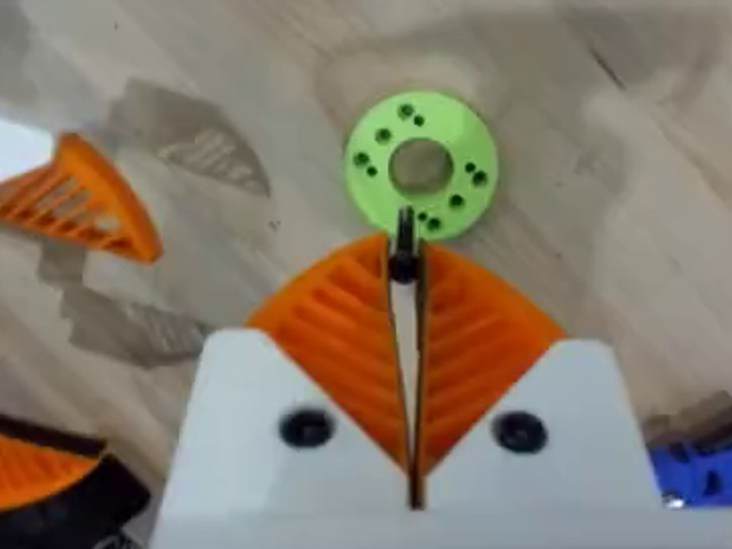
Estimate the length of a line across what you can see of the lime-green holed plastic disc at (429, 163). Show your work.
Physical size ≈ 8.9 cm
Edge pixels: (346, 150), (497, 175)
Size in pixels = √((497 − 346)² + (175 − 150)²) = 153 px
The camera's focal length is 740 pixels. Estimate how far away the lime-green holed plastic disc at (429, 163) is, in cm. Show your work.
Depth = focal length × physical size / size in pixels = 740 × 8.9 / 153 = 43.0 cm
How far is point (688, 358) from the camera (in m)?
0.462
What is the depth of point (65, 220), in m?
0.286
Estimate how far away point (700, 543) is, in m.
0.095
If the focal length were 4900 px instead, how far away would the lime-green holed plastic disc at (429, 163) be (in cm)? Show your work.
Depth = focal length × physical size / size in pixels = 4900 × 8.9 / 153 = 285.0 cm
